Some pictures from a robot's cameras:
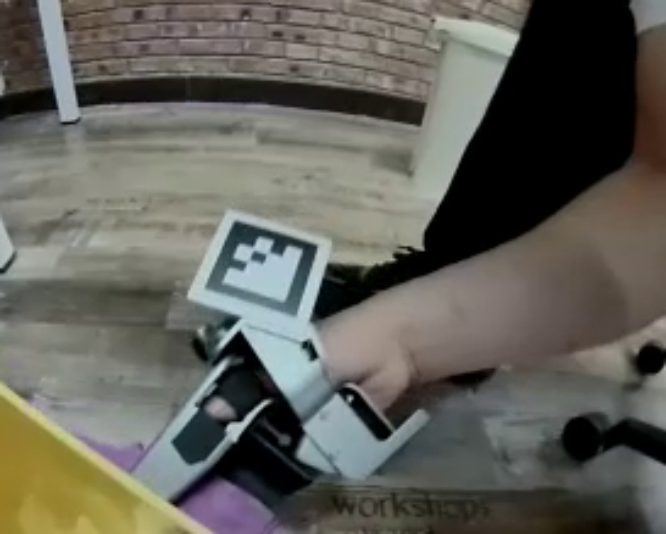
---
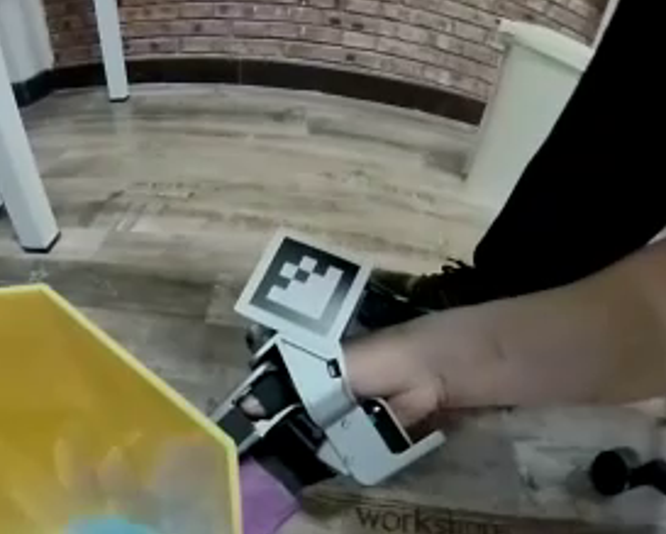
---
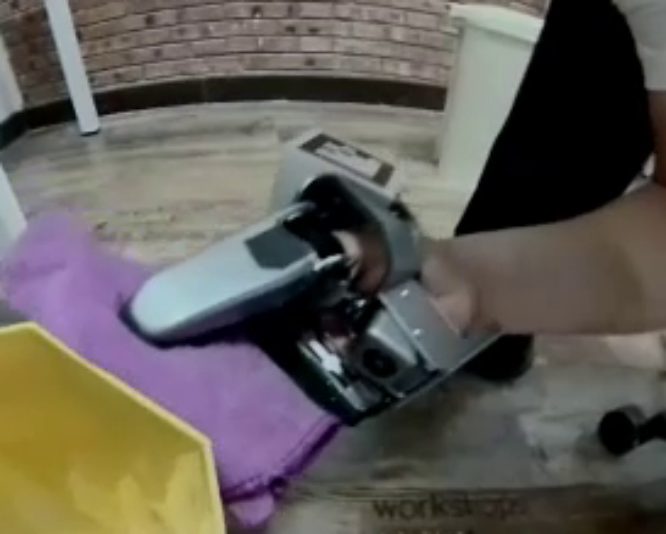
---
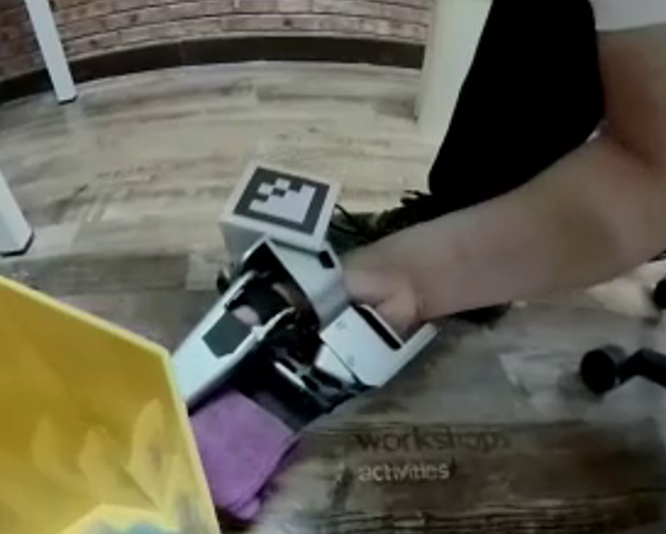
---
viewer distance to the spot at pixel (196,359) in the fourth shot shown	181mm
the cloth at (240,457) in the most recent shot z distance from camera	183mm
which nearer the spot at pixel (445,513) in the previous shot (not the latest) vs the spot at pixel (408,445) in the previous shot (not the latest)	the spot at pixel (445,513) in the previous shot (not the latest)
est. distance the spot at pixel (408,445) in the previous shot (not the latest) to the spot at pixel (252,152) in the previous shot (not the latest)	841mm
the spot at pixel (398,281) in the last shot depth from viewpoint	260mm
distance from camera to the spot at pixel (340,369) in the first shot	206mm
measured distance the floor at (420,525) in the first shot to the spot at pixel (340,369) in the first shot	255mm
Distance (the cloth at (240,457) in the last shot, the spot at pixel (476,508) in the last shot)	301mm
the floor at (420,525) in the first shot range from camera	327mm
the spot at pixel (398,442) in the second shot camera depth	216mm
